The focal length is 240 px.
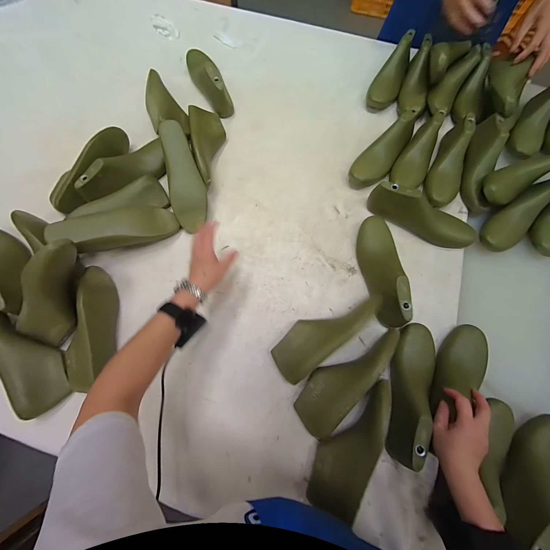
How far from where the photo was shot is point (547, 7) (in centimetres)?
55.0

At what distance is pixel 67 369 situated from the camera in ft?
1.547

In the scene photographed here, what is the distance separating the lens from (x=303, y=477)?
44.5 cm

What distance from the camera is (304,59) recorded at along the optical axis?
2.555 ft

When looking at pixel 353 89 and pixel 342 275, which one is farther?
pixel 353 89

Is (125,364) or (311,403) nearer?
(125,364)

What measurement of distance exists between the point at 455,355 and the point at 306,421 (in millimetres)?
323

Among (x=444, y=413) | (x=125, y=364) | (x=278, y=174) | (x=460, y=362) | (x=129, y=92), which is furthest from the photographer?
(x=129, y=92)

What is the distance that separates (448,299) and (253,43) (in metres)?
0.969

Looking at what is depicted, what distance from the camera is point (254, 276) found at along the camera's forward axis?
55.8 centimetres

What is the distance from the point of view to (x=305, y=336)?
1.551 feet

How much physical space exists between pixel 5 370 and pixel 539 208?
115.6 centimetres

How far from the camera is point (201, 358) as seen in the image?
0.512 meters

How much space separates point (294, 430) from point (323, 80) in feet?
3.146

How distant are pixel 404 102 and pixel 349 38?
335 millimetres

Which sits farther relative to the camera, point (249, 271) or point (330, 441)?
point (249, 271)

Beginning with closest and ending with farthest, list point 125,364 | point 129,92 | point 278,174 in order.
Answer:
1. point 125,364
2. point 278,174
3. point 129,92

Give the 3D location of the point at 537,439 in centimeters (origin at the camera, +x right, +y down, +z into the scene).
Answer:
(47.3, 29.7, 43.3)

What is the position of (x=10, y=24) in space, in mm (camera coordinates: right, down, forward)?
(-887, -840, 804)

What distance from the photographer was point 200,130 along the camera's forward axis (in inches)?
23.74

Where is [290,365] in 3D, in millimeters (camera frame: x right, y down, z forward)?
(30, 176, 469)

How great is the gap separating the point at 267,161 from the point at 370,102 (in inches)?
13.65

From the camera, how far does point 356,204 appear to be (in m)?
0.607
